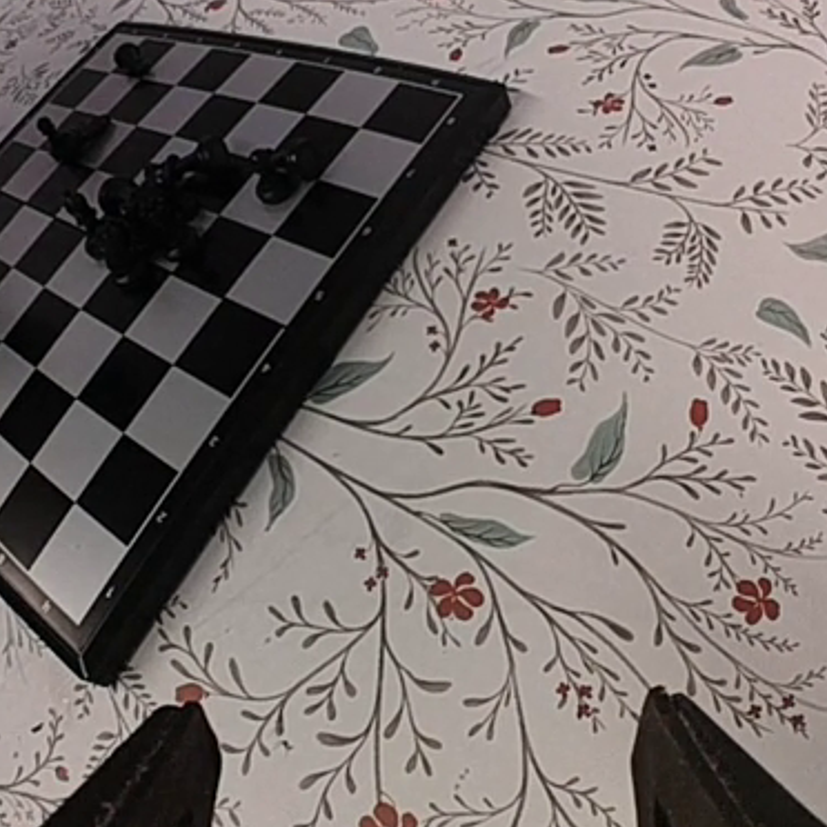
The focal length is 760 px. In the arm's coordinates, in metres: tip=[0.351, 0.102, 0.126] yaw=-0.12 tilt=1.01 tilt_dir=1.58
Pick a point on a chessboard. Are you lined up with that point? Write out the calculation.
Chessboard: pixel (78, 423)
Where the gripper would land if it went straight down: (514, 754)
Offset right in the picture ≈ -0.154 m
Offset up in the picture ≈ 0.118 m
Picture right, in the arm's axes = (cos(yaw), sin(yaw)) = (cos(-0.12), sin(-0.12)) = (0.993, -0.120)
Picture up, in the arm's axes = (-sin(yaw), cos(yaw)) = (0.120, 0.993)
Move = offset right × picture right + offset up × picture up = -0.154 × (0.993, -0.120) + 0.118 × (0.120, 0.993) = (-0.139, 0.136) m
Goal = tip + move = (0.351, 0.102) + (-0.139, 0.136) = (0.212, 0.238) m
Length of the move = √((-0.139)² + 0.136²) = 0.194 m
Lined up (within 0.02 m)? 0.194 ≥ 0.02, so no
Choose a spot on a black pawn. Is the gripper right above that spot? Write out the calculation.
Black pawn: pixel (132, 63)
Where the gripper would land if it went straight down: (514, 754)
Offset right in the picture ≈ -0.177 m
Offset up in the picture ≈ 0.340 m
Picture right, in the arm's axes = (cos(yaw), sin(yaw)) = (cos(-0.12), sin(-0.12)) = (0.993, -0.120)
Picture up, in the arm's axes = (-sin(yaw), cos(yaw)) = (0.120, 0.993)
Move = offset right × picture right + offset up × picture up = -0.177 × (0.993, -0.120) + 0.340 × (0.120, 0.993) = (-0.135, 0.359) m
Goal = tip + move = (0.351, 0.102) + (-0.135, 0.359) = (0.216, 0.461) m
Length of the move = √((-0.135)² + 0.359²) = 0.384 m
Lined up (within 0.02 m)? 0.384 ≥ 0.02, so no
